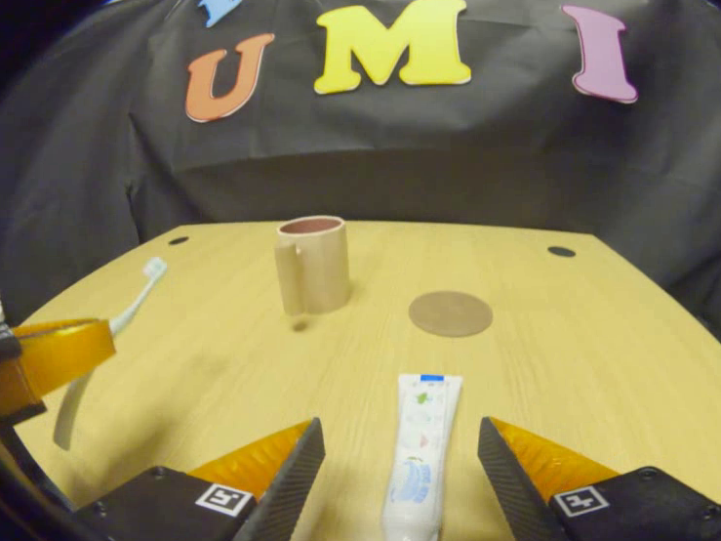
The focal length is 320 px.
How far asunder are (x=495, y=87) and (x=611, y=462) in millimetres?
695

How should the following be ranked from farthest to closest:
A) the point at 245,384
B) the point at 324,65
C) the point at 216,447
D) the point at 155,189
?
the point at 155,189
the point at 324,65
the point at 245,384
the point at 216,447

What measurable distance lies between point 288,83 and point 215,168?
32.2 centimetres

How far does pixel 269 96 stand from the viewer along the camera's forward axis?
25.77 inches

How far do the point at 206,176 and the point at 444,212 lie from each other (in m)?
0.66

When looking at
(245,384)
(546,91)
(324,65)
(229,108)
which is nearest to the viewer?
(245,384)

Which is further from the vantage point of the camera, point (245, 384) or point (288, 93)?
point (288, 93)

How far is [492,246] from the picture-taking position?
515 mm

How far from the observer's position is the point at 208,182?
0.79 m

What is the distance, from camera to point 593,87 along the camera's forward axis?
38.5cm

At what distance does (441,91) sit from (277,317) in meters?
0.58

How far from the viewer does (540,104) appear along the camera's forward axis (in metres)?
0.47

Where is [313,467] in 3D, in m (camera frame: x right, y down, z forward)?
(-0.026, 0.101, 0.117)

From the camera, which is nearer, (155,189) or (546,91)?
(546,91)

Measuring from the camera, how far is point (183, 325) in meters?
0.33

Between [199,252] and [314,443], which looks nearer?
[314,443]

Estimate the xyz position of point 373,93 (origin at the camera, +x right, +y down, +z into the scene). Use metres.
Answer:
(0.011, -0.444, 0.589)

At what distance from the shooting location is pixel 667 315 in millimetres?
251

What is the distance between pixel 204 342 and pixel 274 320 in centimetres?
8.5

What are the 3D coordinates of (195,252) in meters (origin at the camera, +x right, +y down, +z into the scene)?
(-0.349, -0.047, 0.594)

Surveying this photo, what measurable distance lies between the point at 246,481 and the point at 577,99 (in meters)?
0.75

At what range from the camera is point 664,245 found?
44.7 cm

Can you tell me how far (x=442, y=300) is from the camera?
0.35m
